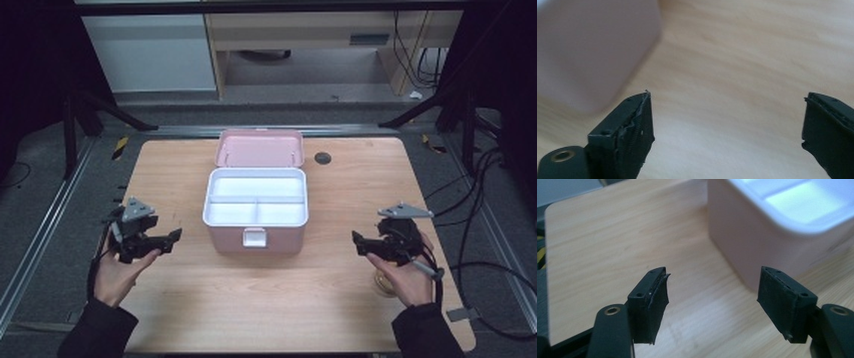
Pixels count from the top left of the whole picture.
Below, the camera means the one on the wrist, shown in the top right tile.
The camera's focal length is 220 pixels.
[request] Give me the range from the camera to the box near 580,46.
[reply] That's 18.3 cm.
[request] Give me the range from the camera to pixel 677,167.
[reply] That's 20.4 cm.
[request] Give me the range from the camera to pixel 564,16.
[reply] That's 16.1 cm.
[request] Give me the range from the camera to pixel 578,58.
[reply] That's 18.7 cm.
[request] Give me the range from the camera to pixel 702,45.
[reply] That's 28.2 cm.
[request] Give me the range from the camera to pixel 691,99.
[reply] That's 24.1 cm.
